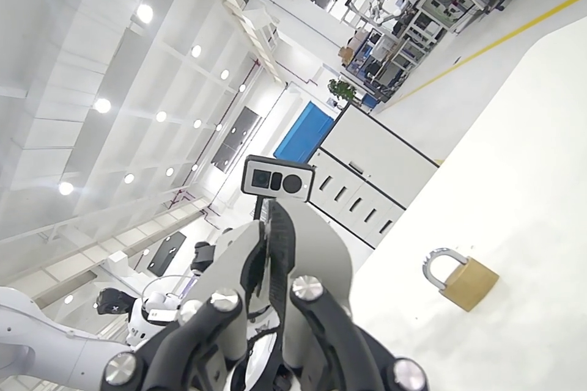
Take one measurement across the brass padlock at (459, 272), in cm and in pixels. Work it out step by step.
Actual span ≈ 4.2 cm
Edge pixels: (443, 296), (470, 257)
Span in pixels = √((470 − 443)² + (296 − 257)²) = 47 px
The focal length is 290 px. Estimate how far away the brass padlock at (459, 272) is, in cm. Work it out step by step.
Distance from the camera = focal length × actual span ÷ span in pixels = 290 × 4.2 ÷ 47 = 25.9 cm
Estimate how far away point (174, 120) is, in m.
5.374
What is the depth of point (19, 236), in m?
3.732
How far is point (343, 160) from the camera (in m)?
2.028
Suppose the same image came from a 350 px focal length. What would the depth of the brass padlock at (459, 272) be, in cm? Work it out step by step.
Distance from the camera = focal length × actual span ÷ span in pixels = 350 × 4.2 ÷ 47 = 31.3 cm
